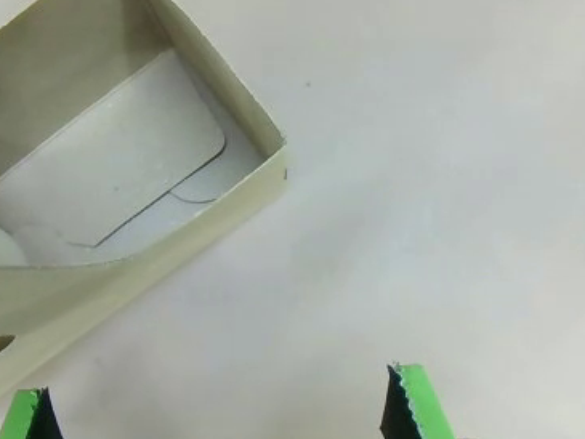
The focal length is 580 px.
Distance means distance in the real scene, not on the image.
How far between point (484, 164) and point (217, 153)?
116mm

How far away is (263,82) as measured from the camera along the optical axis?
249mm

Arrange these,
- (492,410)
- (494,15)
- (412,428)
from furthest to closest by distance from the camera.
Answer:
(494,15) → (492,410) → (412,428)

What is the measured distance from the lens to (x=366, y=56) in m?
0.250

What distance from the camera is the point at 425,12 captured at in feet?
0.828

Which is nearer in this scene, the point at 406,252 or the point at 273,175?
the point at 273,175

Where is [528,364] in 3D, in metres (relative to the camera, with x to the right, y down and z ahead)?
(0.104, 0.061, 0.234)

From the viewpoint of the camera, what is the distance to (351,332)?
236mm

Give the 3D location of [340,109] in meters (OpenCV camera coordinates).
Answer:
(0.021, -0.047, 0.247)

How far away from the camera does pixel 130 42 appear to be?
22.6cm

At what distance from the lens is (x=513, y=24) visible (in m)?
0.251

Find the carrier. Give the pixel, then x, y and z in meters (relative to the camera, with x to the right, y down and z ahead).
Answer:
[132, 167], at (-0.069, -0.023, 0.245)

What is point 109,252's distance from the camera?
241 mm

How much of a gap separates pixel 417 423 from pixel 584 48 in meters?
0.219

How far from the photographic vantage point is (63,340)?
216 mm

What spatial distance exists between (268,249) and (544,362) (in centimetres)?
13.1

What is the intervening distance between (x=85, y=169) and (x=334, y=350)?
0.437 ft

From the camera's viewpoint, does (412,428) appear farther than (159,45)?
No
